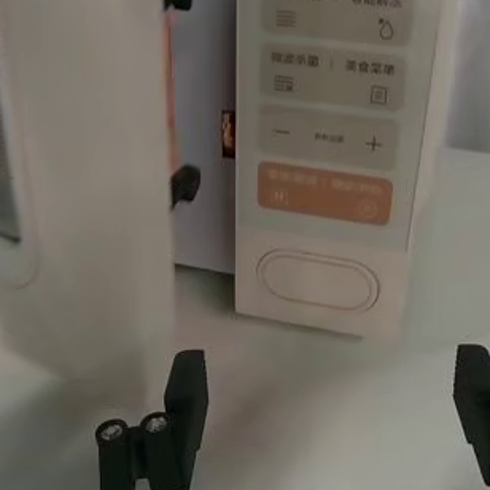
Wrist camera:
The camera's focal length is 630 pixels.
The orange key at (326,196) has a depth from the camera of 0.271 metres.
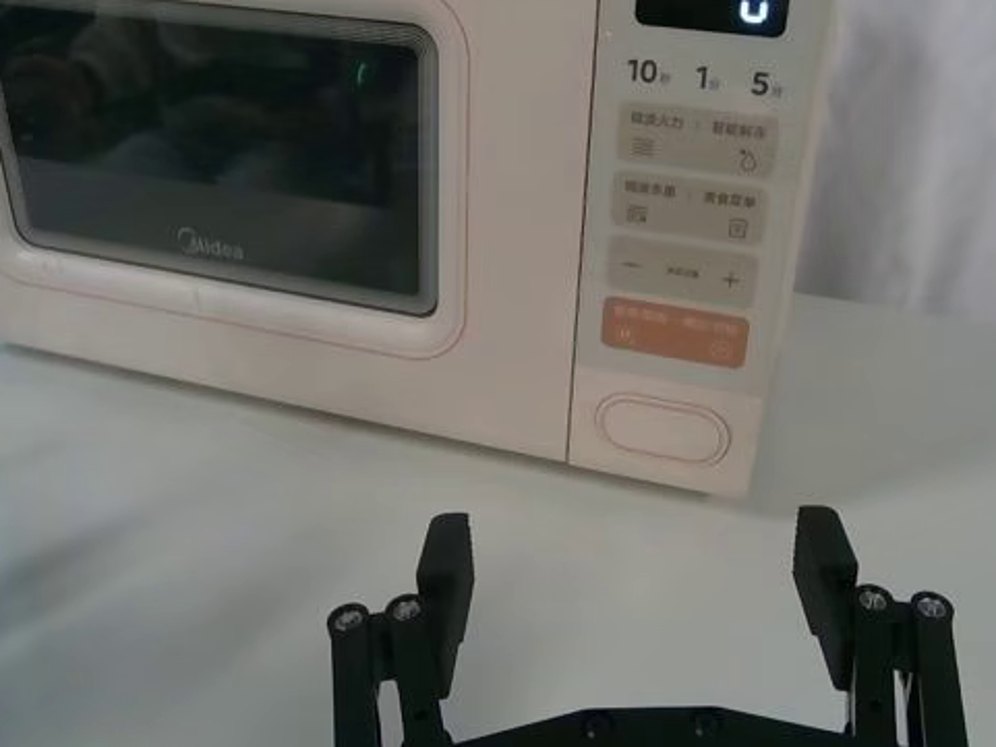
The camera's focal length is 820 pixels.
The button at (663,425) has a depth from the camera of 0.345 metres.
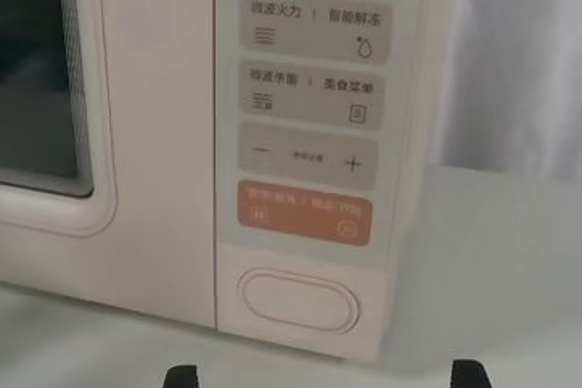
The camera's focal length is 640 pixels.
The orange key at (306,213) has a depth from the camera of 0.271 metres.
